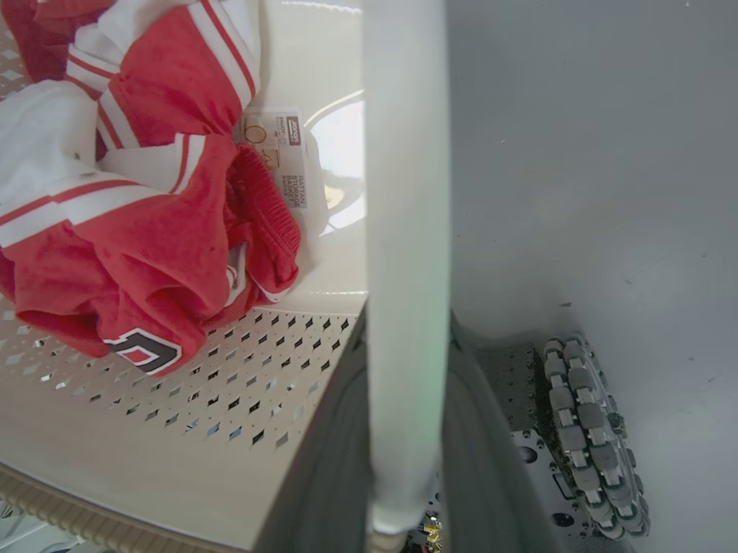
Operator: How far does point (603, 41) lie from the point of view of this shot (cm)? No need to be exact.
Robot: Approximately 32 centimeters.
